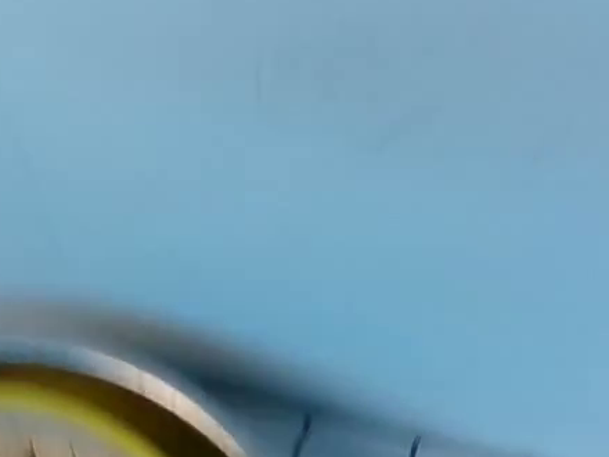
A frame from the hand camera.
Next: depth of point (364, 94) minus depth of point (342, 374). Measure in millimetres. About -146mm.
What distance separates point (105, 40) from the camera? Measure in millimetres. About 384mm.
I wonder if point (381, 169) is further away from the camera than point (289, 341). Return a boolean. False
